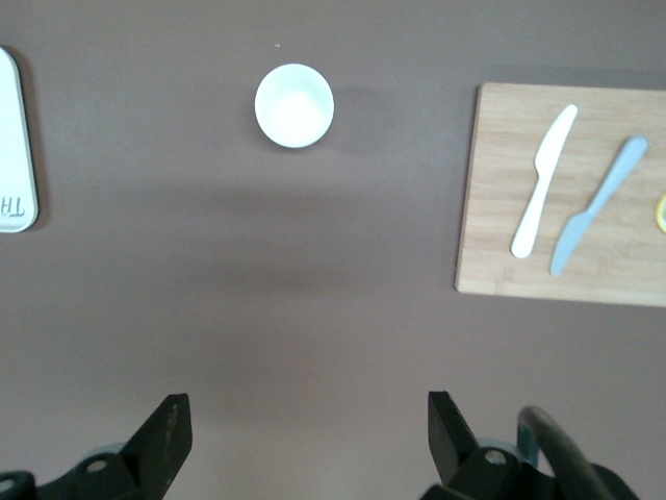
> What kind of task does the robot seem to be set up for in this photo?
Handling kitchen items on a table
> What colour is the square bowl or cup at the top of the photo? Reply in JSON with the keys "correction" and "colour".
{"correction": "It is round, not square", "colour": "white"}
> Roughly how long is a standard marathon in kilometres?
A standard marathon is about 42.2 kilometres long.
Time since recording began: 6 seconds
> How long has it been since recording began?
6 seconds
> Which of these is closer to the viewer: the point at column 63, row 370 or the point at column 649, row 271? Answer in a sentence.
The closer one is the point at column 649, row 271.
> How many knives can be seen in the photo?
There are two knives.
